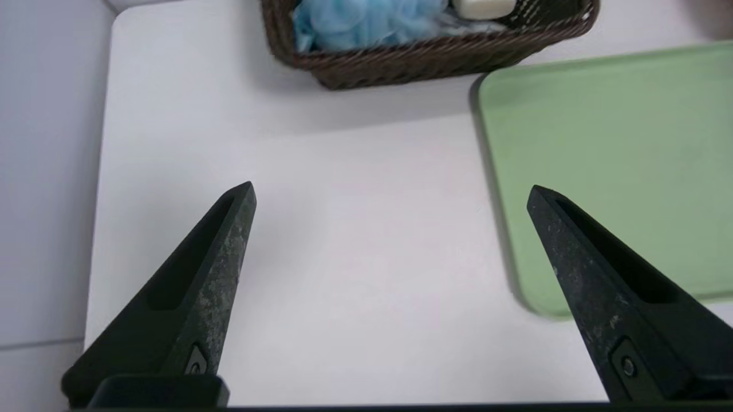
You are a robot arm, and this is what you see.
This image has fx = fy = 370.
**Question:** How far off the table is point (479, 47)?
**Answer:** Its height is 9.4 cm.

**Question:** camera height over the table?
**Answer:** It's 36.8 cm up.

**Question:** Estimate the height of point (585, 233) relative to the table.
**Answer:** Its height is 26.9 cm.

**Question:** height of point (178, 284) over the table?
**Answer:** It's 28.9 cm up.

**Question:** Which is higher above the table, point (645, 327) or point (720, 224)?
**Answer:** Point (645, 327) is higher.

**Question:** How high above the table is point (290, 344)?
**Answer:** Its height is 0.0 cm.

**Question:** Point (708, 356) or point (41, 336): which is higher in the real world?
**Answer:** Point (708, 356) is higher.

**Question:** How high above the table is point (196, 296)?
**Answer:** Its height is 29.2 cm.

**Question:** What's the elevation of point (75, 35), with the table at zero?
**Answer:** Its height is 5.0 cm.

